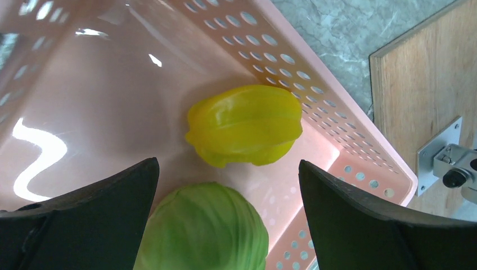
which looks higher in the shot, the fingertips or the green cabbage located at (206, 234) In the shot, the fingertips appear higher than the green cabbage located at (206, 234).
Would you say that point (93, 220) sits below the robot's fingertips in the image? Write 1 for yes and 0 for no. 1.
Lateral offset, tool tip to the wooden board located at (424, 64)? I'd say 22.1 cm to the right.
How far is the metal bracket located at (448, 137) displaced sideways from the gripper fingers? Roughly 32.2 cm to the right.
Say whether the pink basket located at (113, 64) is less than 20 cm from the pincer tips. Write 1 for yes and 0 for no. 1
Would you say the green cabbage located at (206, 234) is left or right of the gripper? From what I can see, left.
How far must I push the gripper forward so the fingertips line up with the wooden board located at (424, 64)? 16.1 cm forward.
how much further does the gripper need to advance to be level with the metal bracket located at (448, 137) Roughly 15.0 cm.
